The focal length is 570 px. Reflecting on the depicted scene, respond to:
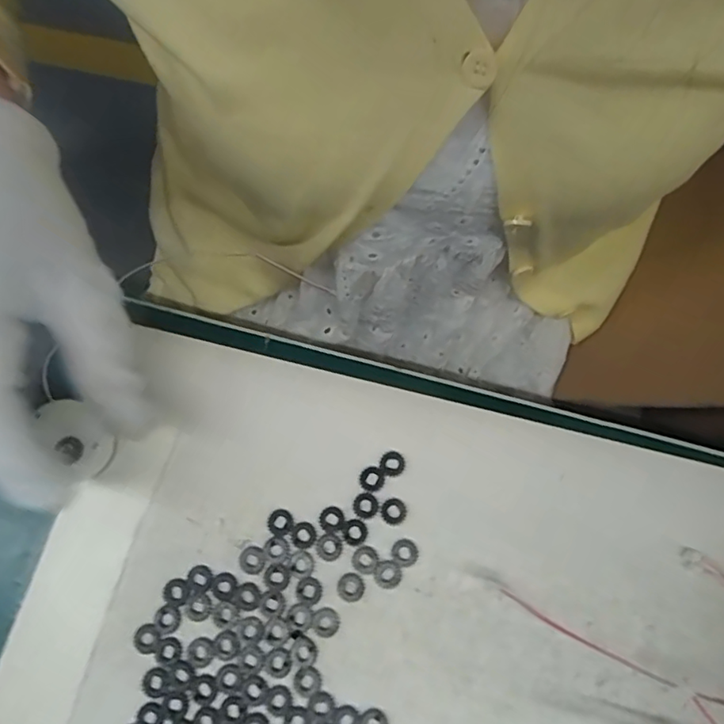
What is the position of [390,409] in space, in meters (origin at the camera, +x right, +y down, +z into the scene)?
(0.012, 0.020, 0.246)

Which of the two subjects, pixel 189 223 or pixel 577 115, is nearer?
pixel 577 115

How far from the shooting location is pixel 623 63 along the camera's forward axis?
0.203 meters

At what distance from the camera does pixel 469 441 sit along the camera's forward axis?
237 millimetres

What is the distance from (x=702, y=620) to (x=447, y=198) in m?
0.197

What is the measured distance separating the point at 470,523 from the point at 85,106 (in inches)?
16.10

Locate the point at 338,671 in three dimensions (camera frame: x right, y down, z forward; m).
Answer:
(-0.009, 0.117, 0.217)

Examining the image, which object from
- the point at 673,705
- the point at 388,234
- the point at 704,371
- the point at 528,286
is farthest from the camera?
the point at 528,286

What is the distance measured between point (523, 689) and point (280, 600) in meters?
0.097

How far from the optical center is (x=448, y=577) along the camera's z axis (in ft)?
0.736

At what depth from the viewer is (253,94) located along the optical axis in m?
0.214

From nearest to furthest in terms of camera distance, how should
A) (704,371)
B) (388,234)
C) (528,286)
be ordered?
(388,234), (704,371), (528,286)

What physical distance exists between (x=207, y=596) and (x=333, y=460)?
0.238 feet

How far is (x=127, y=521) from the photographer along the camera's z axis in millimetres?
238

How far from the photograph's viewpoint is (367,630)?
0.222 meters

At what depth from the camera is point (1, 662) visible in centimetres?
22.6

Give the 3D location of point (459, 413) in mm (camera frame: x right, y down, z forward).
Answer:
(41, 21, 241)

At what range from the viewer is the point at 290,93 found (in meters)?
0.212

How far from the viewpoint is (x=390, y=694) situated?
21.5 cm

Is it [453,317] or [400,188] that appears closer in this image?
[400,188]

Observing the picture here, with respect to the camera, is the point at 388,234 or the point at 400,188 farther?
the point at 388,234

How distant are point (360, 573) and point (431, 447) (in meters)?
0.057

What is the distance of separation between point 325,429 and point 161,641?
10.4 cm
